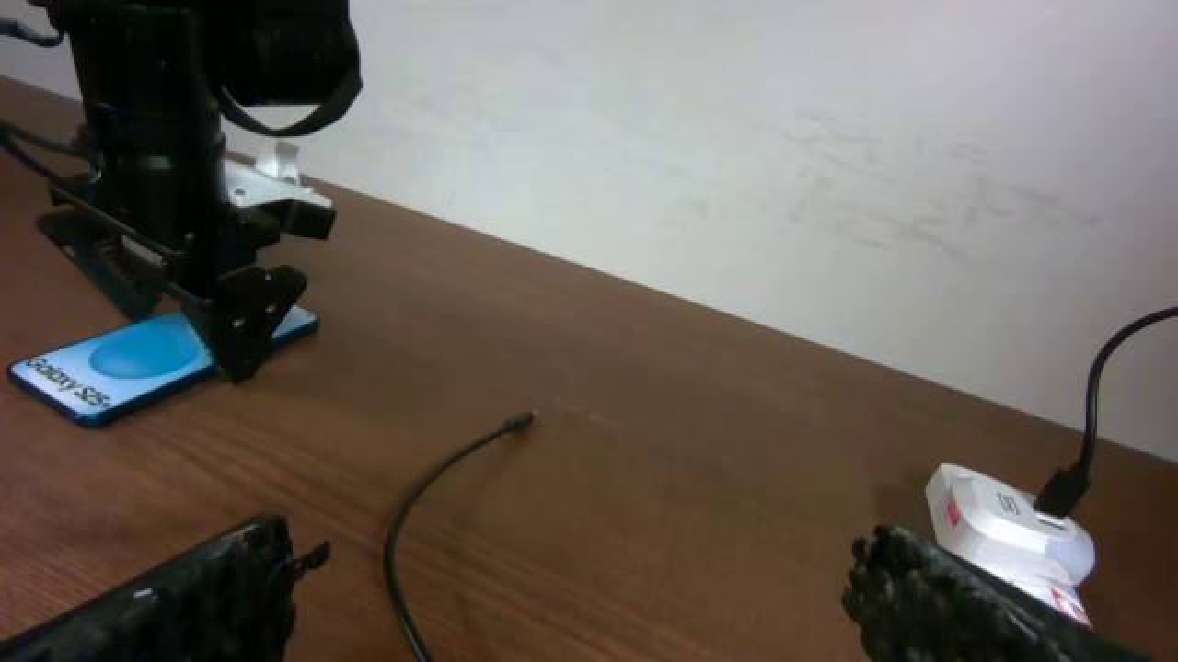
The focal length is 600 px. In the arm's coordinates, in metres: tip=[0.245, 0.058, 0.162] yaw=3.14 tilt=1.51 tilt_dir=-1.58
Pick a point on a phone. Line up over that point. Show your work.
Phone: at (100, 377)
Going straight down, the gripper lands: below the image
Error right in the image ≈ -0.252 m
Error up in the image ≈ 0.218 m
Image right, in the arm's axes = (cos(yaw), sin(yaw)) = (cos(3.14), sin(3.14)) = (-1.000, 0.002)
Image up, in the arm's axes = (-sin(yaw), cos(yaw)) = (-0.002, -1.000)
Move = error right * image right + error up * image up = -0.252 * (-1.000, 0.002) + 0.218 * (-0.002, -1.000) = (0.252, -0.219) m
Target = tip + move = (0.245, 0.058) + (0.252, -0.219) = (0.497, -0.161) m
Distance to move = sqrt(0.252^2 + (-0.219)^2) = 0.334 m
Lined up to begin with (within 0.02 m)? 0.334 >= 0.02, so no
